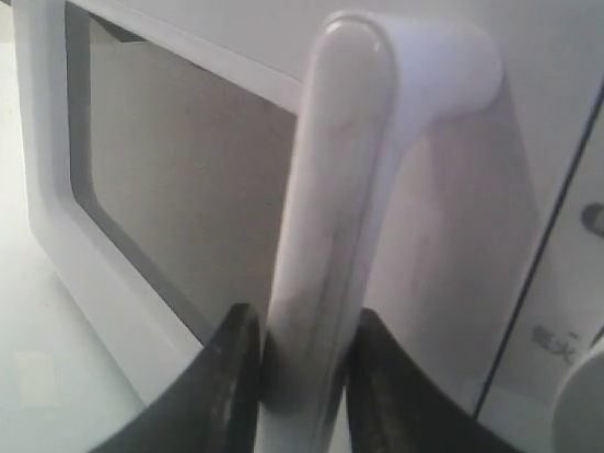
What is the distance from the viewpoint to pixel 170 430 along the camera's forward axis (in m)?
0.069

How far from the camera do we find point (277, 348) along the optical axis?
99 millimetres

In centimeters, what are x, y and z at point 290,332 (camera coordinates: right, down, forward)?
(-0.2, 1.9, 9.8)

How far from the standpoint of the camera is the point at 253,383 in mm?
85

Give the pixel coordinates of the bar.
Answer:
[327,240]

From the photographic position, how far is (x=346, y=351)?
0.095 metres

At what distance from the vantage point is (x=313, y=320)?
0.093 m

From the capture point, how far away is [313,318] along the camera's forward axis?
0.305ft

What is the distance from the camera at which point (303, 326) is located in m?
0.095

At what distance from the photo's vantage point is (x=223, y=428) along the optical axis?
0.073 meters

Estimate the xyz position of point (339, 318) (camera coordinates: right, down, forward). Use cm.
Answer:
(0.6, 1.6, 9.2)
